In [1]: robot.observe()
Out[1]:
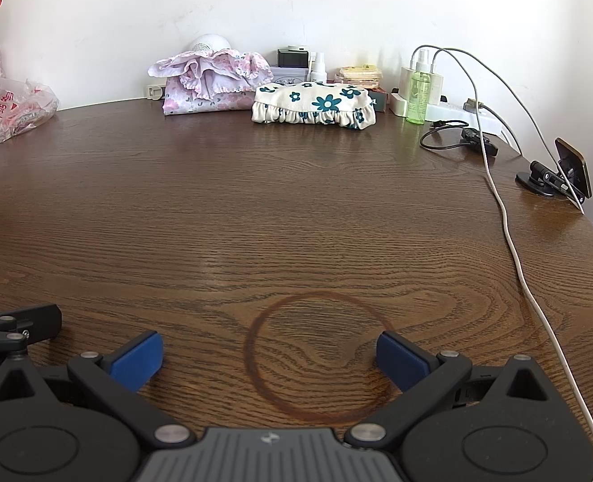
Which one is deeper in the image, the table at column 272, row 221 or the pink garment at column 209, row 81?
The pink garment
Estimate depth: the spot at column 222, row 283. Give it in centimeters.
Around 19.2 centimeters
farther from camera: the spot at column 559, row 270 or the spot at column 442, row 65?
The spot at column 442, row 65
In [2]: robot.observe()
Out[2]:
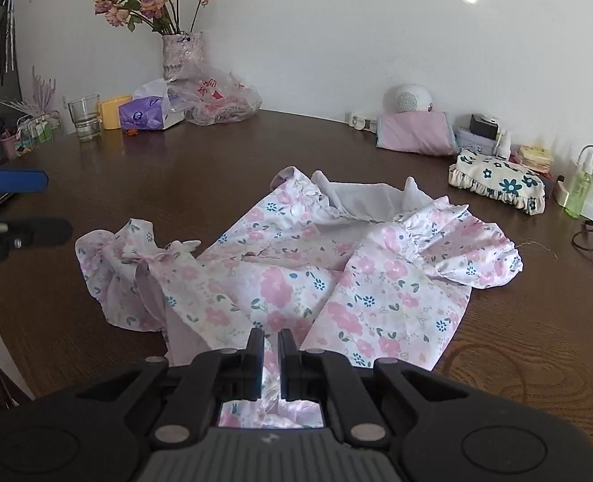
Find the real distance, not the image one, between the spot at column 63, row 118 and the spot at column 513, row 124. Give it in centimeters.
Around 232.2 centimeters
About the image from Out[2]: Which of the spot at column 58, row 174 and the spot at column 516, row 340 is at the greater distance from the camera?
The spot at column 58, row 174
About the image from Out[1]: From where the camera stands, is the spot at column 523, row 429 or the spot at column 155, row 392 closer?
The spot at column 523, row 429
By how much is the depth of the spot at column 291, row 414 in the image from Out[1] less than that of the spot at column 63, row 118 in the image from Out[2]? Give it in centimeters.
156.3 centimeters
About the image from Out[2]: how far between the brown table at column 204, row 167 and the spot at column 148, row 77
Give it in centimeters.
Around 92.7 centimeters
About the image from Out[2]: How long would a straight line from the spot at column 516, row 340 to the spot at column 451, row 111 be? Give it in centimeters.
Around 57.3 centimeters
